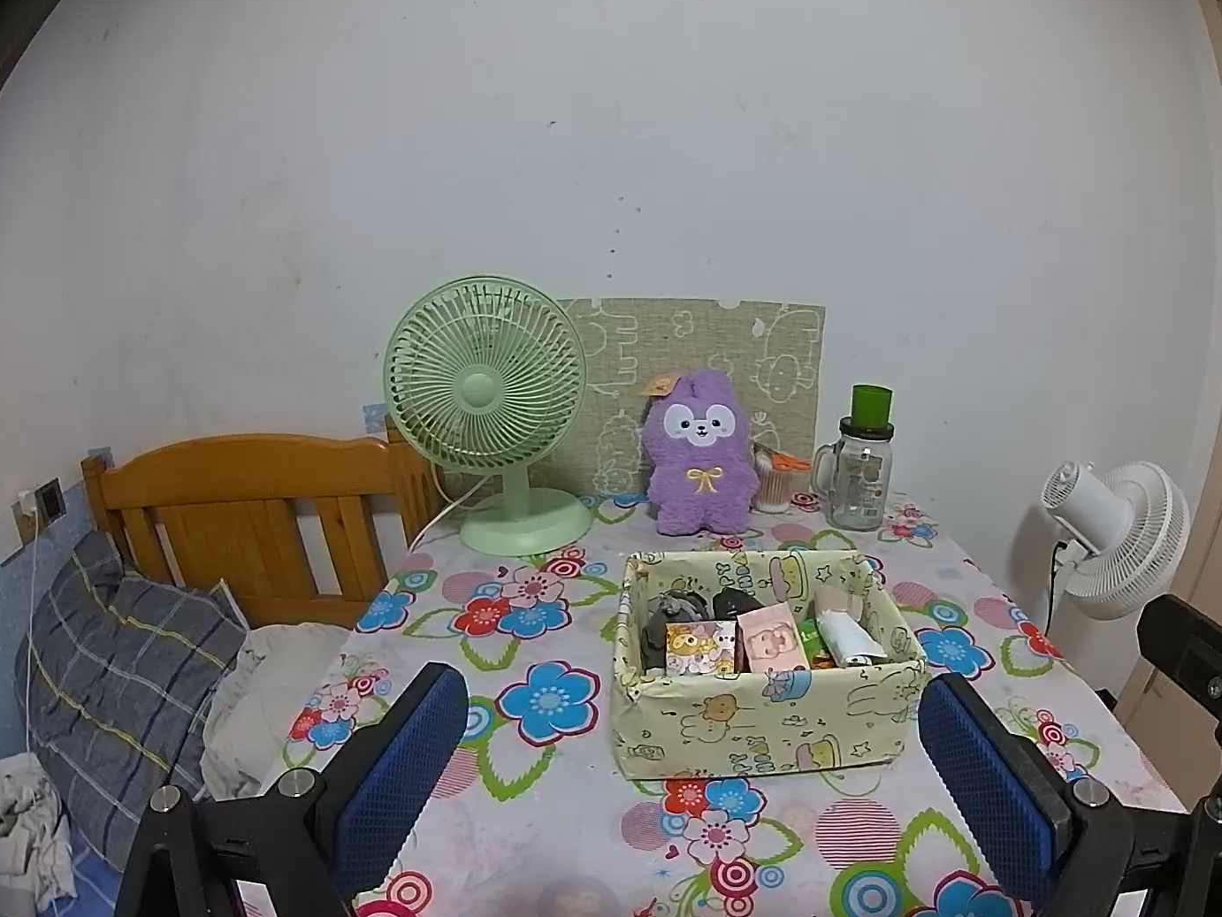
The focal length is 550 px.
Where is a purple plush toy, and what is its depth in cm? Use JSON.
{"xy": [700, 454], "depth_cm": 67.0}
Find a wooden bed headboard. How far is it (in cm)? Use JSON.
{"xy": [243, 506], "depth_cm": 70.6}
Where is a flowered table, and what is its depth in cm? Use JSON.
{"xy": [561, 833], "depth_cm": 29.5}
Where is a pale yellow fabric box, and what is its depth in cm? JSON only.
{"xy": [765, 722], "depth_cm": 31.3}
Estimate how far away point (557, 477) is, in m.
0.787
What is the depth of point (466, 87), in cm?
53.3
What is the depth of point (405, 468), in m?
0.709
